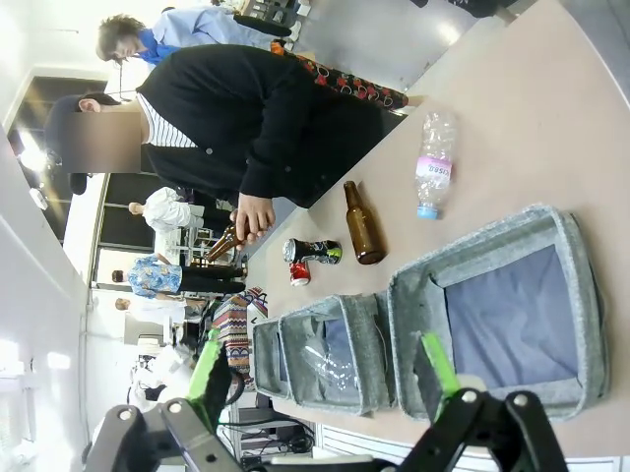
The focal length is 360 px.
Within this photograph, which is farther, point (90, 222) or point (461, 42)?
point (90, 222)

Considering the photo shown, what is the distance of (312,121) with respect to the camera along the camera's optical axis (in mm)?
853

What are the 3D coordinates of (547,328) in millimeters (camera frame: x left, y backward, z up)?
(-280, -356, -103)

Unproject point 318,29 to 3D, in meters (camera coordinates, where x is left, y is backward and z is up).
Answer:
(-0.031, -2.990, 2.056)

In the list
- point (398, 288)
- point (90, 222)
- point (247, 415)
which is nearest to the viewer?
point (398, 288)

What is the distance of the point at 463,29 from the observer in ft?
4.806

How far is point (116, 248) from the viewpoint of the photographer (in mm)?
5645

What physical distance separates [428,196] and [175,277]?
3951 millimetres

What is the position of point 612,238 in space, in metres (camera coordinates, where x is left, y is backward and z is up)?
(-0.326, -0.293, 0.005)

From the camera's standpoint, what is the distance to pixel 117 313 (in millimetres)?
5182

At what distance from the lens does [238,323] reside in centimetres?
227.0

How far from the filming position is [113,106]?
0.754m

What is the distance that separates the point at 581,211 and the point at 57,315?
4767 mm

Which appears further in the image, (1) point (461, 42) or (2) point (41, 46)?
(2) point (41, 46)

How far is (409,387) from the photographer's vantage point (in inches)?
18.81

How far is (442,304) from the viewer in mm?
520

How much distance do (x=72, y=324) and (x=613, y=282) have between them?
17.933ft

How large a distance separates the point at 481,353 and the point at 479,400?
39.2cm

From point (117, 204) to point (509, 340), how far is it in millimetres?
6815

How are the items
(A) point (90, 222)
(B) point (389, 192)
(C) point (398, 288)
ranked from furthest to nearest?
1. (A) point (90, 222)
2. (B) point (389, 192)
3. (C) point (398, 288)

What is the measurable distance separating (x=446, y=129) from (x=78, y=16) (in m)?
4.722

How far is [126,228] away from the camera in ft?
19.234
